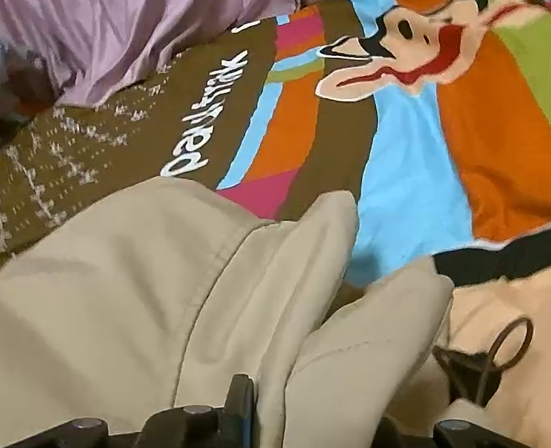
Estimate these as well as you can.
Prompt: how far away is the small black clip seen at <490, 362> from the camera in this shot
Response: About 181 millimetres from the camera.

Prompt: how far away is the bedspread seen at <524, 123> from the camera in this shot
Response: About 326 millimetres from the camera.

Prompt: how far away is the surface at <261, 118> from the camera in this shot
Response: About 612 millimetres from the camera.

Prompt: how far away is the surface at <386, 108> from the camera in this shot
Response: About 499 millimetres from the camera.

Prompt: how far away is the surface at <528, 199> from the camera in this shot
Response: About 272 millimetres from the camera.

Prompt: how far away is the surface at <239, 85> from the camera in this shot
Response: About 740 millimetres from the camera.

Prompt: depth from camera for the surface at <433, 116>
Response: Maybe 436 millimetres.

